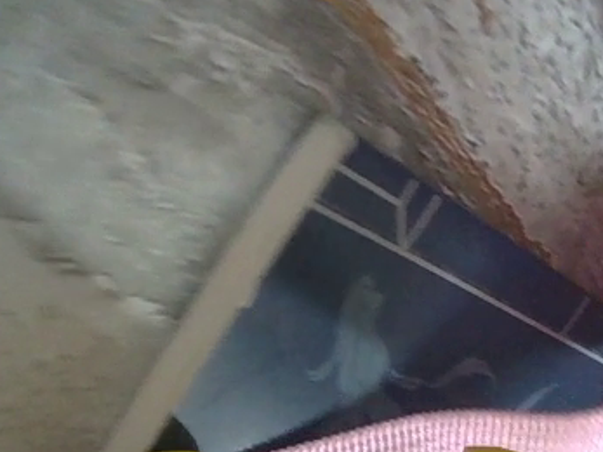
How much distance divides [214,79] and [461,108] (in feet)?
0.130

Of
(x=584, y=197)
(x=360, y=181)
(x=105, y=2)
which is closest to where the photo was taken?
(x=105, y=2)

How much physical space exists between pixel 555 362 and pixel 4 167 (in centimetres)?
11.3

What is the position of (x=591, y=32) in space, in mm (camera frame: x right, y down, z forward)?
(46, -31, 107)

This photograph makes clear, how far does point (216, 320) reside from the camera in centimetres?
9.4

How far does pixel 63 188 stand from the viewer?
7.5cm

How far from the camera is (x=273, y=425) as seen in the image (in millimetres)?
109

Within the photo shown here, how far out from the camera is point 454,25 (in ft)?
0.303

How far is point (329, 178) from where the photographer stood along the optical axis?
9.3cm

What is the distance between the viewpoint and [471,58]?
9.7 cm

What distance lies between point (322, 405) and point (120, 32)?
68 mm

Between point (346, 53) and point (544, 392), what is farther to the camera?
point (544, 392)

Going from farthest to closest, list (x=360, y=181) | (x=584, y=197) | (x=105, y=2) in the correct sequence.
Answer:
(x=584, y=197) > (x=360, y=181) > (x=105, y=2)

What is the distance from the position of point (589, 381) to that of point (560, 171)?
5.6cm

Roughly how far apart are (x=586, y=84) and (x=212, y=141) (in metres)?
0.066

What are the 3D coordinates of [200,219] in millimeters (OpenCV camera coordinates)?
(-13, -1, 86)

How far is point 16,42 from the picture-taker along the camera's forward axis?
67 mm

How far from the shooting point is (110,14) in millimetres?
70

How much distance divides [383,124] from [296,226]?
0.018 metres

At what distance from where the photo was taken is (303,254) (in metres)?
0.096

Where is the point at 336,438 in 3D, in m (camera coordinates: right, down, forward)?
(0.005, 0.032, 0.103)

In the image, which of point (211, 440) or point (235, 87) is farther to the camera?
point (211, 440)

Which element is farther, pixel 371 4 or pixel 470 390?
pixel 470 390
